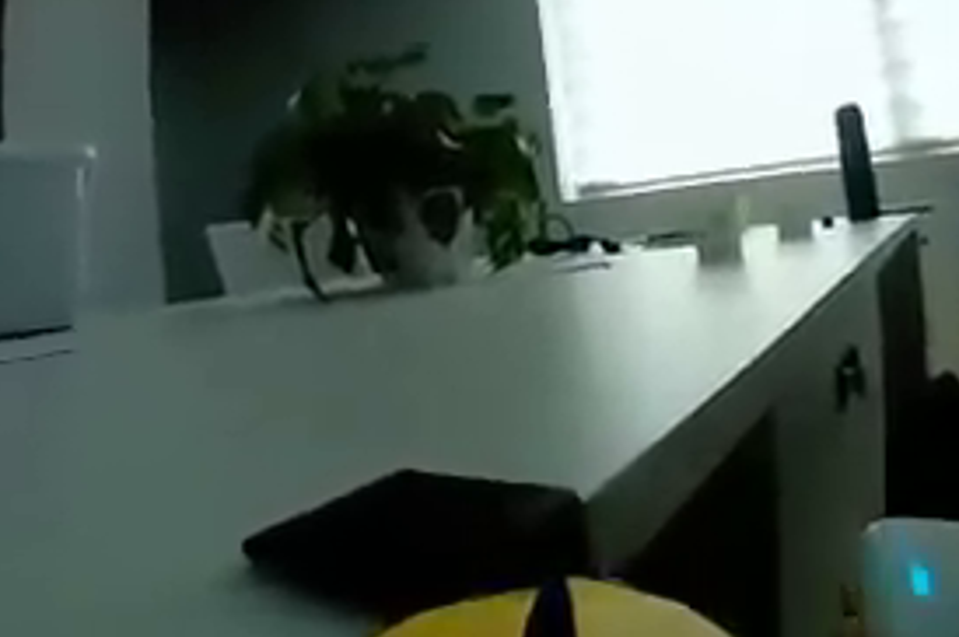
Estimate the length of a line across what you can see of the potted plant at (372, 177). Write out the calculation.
Actual size ≈ 40.5 cm
Edges: (246, 207), (532, 140)
Size in pixels = √((532 - 246)² + (207 - 140)²) = 294 px
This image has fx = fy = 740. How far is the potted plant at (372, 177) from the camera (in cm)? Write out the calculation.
Depth = focal length × actual size / size in pixels = 740 × 40.5 / 294 = 101.9 cm
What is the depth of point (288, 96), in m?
3.361
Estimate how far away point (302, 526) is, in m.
0.135
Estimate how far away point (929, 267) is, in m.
1.988
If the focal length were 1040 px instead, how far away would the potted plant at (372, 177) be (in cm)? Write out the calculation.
Depth = focal length × actual size / size in pixels = 1040 × 40.5 / 294 = 143.3 cm
